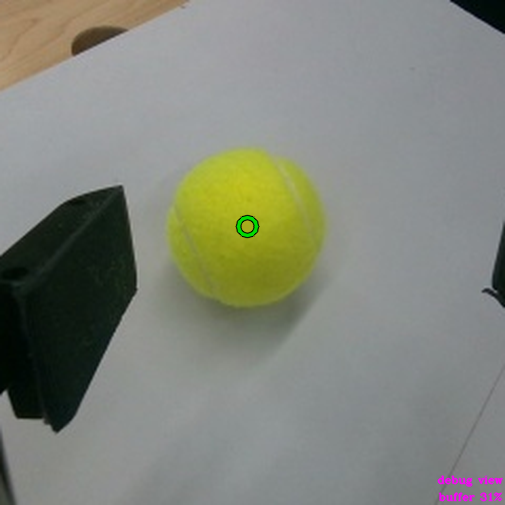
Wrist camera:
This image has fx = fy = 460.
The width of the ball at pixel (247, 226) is 6.2 centimeters.
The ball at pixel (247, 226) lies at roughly 16.7 centimeters from the camera.
